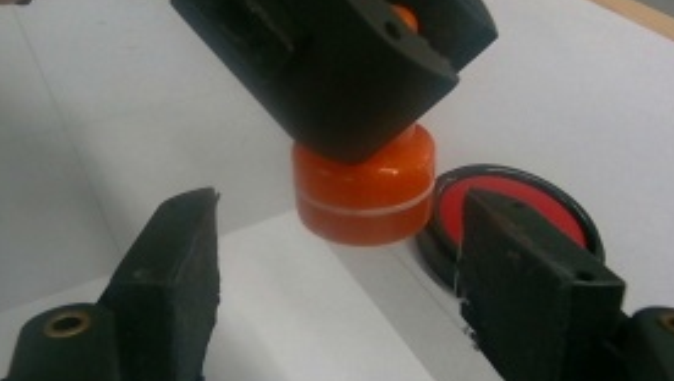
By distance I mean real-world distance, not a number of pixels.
**Question:** What's the as-the-crow-flies distance from the spot at pixel (x=531, y=372) to the spot at pixel (x=628, y=299)? Answer in a sentence.
**Answer:** In the real scene, the spot at pixel (x=531, y=372) and the spot at pixel (x=628, y=299) are separated by 15.0 centimetres, point to point.

**Question:** Work out whether the spot at pixel (x=628, y=299) or the spot at pixel (x=531, y=372) is the more distant one. Answer in a sentence.
**Answer:** Measured from the camera, the farther of the spot at pixel (x=628, y=299) and the spot at pixel (x=531, y=372) is the spot at pixel (x=628, y=299).

**Question:** Given the spot at pixel (x=189, y=52) and the spot at pixel (x=235, y=169), return the one closer to the camera. Answer in a sentence.
**Answer:** Between the spot at pixel (x=235, y=169) and the spot at pixel (x=189, y=52), the nearer to the camera turns out to be the spot at pixel (x=235, y=169).

**Question:** I need the actual distance from the spot at pixel (x=169, y=174) to the spot at pixel (x=189, y=52), not the on-screen one. Answer in a sentence.
**Answer:** The spot at pixel (x=169, y=174) and the spot at pixel (x=189, y=52) are 10.2 centimetres apart.

**Question:** Please report the distance between the lens and the spot at pixel (x=169, y=174). Answer in a sentence.
**Answer:** The camera sees the spot at pixel (x=169, y=174) at a depth of 22.2 centimetres.

**Question:** the depth at the spot at pixel (x=233, y=128)? Answer in a sentence.
**Answer:** The spot at pixel (x=233, y=128) appears at a camera distance of 25.1 centimetres.

